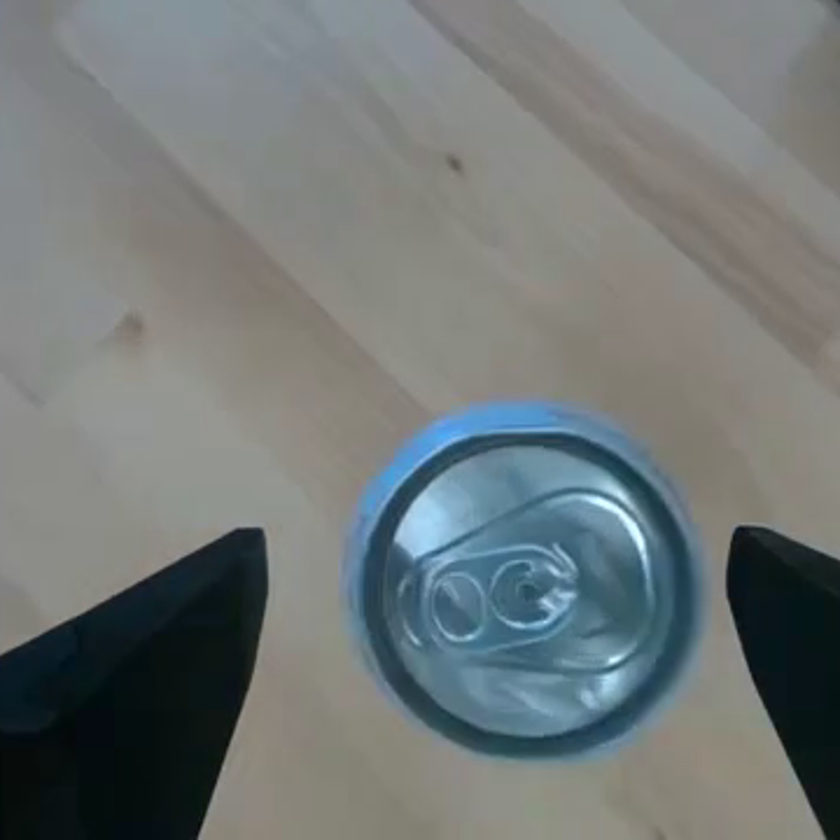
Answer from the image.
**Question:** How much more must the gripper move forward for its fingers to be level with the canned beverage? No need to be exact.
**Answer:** Roughly 1 cm.

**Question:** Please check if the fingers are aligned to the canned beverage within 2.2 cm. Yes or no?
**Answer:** Yes.

